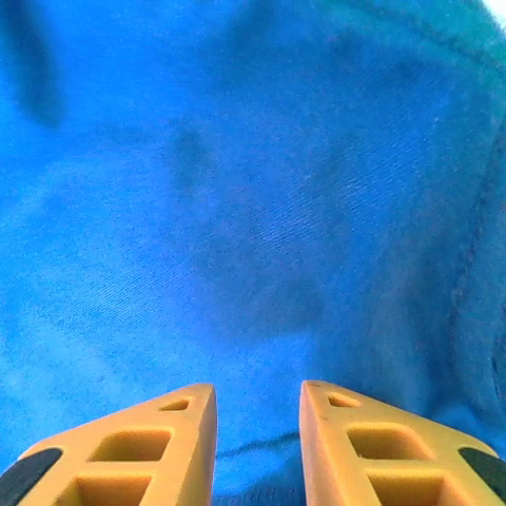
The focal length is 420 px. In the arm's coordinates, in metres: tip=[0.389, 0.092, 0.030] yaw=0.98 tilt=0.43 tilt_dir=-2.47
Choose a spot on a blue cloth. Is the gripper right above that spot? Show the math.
Blue cloth: pixel (253, 197)
Going straight down, the gripper lands at: (281, 368)
Offset right in the image ≈ -0.007 m
Offset up in the image ≈ 0.044 m
Image right, in the arm's axes = (cos(yaw), sin(yaw)) = (cos(0.98), sin(0.98)) = (0.557, 0.830)
Image up, in the arm's axes = (-sin(yaw), cos(yaw)) = (-0.830, 0.557)
Move = offset right × image right + offset up × image up = -0.007 × (0.557, 0.830) + 0.044 × (-0.830, 0.557) = (-0.040, 0.019) m
New position = tip + move = (0.389, 0.092) + (-0.040, 0.019) = (0.349, 0.111) m
Distance to move = √((-0.040)² + 0.019²) = 0.044 m
Lined up (within 0.02 m)? 0.044 ≥ 0.02, so no
